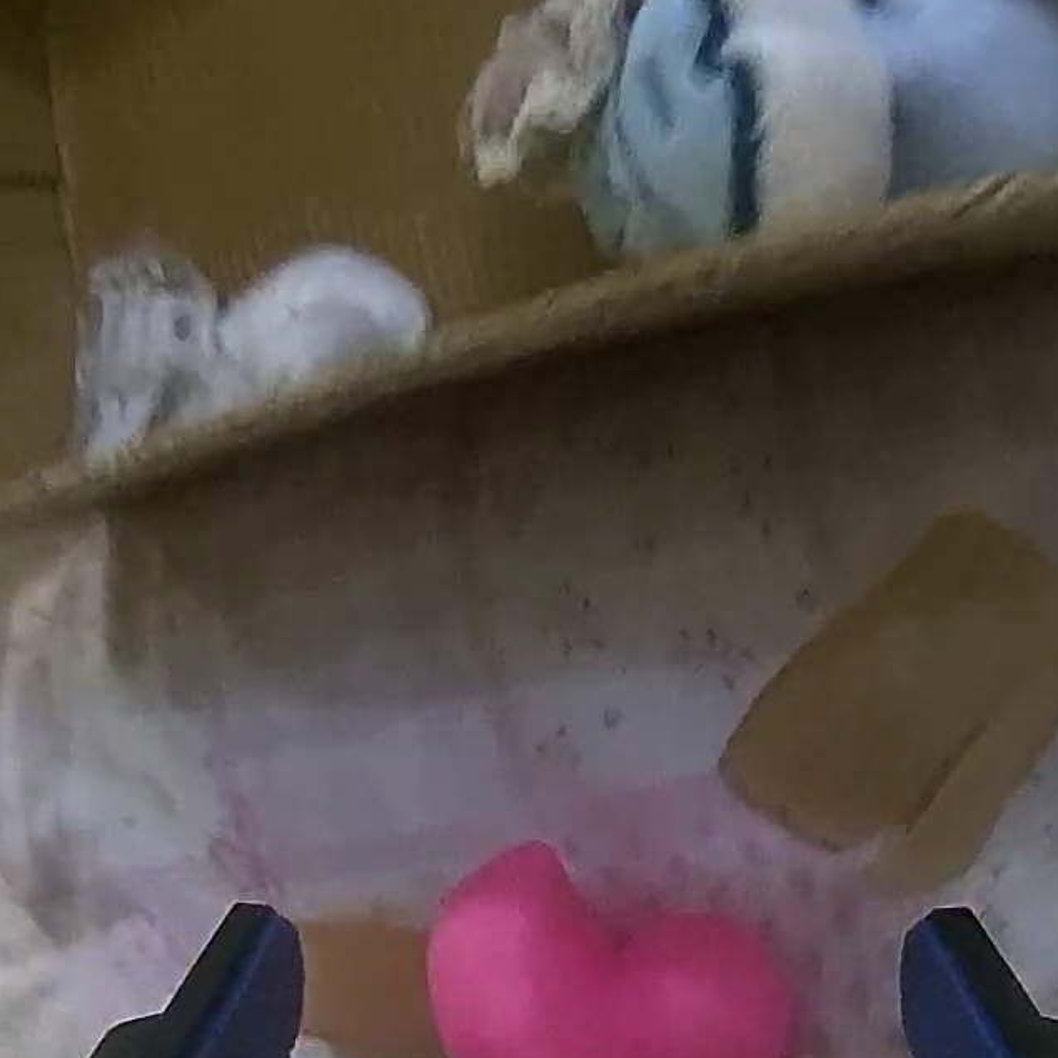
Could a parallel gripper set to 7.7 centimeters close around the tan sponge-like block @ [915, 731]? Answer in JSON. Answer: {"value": true}
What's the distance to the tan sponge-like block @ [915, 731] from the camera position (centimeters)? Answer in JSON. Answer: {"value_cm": 12.9}
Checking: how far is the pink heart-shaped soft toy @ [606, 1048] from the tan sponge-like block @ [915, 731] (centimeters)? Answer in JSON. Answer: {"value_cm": 5.7}
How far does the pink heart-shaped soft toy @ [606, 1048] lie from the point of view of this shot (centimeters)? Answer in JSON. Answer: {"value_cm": 12.5}
